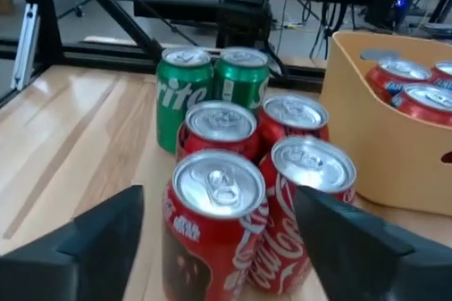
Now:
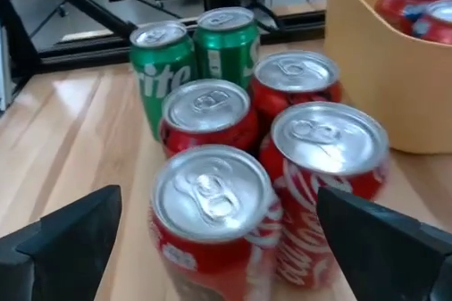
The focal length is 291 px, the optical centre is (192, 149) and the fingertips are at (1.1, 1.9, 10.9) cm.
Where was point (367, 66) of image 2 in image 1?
[353, 122]
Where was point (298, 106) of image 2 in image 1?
[294, 138]
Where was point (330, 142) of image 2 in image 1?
[314, 168]
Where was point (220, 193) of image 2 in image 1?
[226, 186]
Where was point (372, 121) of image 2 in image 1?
[348, 159]
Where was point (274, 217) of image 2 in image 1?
[264, 212]
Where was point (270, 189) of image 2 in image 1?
[264, 191]
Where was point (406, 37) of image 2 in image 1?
[385, 106]
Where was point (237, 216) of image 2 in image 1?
[237, 204]
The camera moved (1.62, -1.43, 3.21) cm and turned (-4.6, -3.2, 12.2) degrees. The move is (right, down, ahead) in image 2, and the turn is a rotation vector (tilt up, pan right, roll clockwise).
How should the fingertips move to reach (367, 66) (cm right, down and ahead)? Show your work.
In image 1: (353, 122)
Lens distortion: small
Corrected for the turn = (353, 122) rotated by (4.6, 3.2, -12.2) degrees = (365, 60)
Shift in y = 60 − 66 = -6 px, too small to triangulate
Depth by eye ≈ 26.9 cm
Right of the camera ≈ 16.4 cm
Down from the camera ≈ -7.8 cm
Offset = (right, down, depth) − fingertips = (16.4, -7.8, 26.9) − (1.1, 1.9, 10.9) = (15.3, -9.7, 16.0) cm
If I closed now, would that point be between the fingertips? no
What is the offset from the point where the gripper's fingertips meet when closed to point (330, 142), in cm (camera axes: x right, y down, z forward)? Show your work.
In image 1: (314, 168)
Lens distortion: small
Corrected for the turn = (314, 168) rotated by (4.6, 3.2, -12.2) degrees = (332, 116)
Shift in y = 116 − 142 = -26 px
Pixels from centre = 116 − 149 = -33 px
Depth = (focal length × move down − pixels from centre × move ahead) / shift = (291 × (-1.43) − (-33) × 3.21) / (-26) = (-416.13 − (-105.93)) / (-26) = -310.2 / (-26) = 11.9 cm
Right of the camera = (x − centre x) × depth / focal length = (330 − 192) × 11.9 / 291 = 5.6 cm
Down from the camera = (y − centre y) × depth / focal length = (142 − 149) × 11.9 / 291 = -0.3 cm
Offset = (right, down, depth) − fingertips = (5.6, -0.3, 11.9) − (1.1, 1.9, 10.9) = (4.5, -2.2, 1.0) cm
If I closed now, would that point be between the fingertips? no
